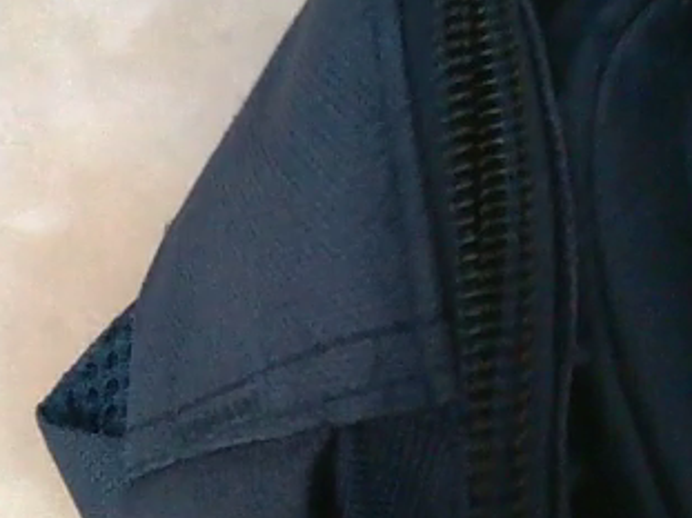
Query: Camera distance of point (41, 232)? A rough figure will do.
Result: Somewhere near 14cm.
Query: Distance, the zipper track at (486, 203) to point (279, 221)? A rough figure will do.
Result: It comes to 2cm.
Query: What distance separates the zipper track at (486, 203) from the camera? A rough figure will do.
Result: The depth is 7cm.
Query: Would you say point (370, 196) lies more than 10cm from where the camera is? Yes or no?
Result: no
